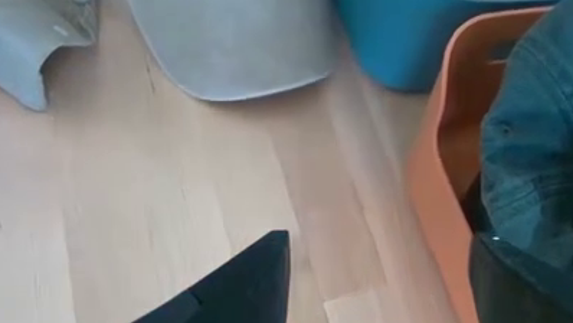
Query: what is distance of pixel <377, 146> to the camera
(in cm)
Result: 35.1cm
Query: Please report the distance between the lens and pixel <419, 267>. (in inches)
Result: 12.2in
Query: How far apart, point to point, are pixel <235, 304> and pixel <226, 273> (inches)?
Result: 0.5in
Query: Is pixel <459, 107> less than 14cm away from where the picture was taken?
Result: No
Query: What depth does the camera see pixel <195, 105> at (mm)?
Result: 347mm
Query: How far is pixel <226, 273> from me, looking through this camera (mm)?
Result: 86mm
